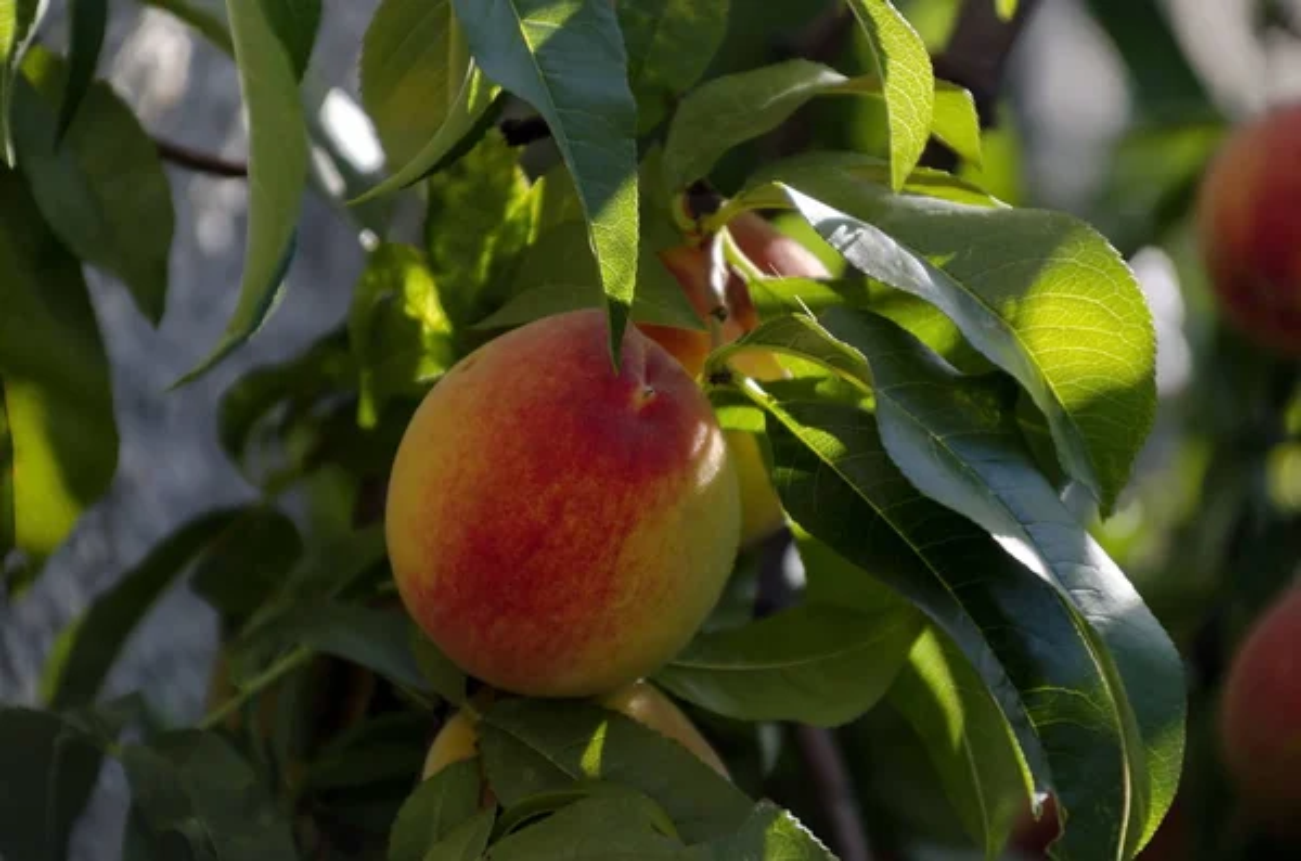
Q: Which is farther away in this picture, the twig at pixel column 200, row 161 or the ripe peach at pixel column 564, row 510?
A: the twig
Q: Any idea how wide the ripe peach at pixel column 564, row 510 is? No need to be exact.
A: approximately 3 inches
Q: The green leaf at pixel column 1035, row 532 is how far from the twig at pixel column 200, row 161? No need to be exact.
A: approximately 11 inches
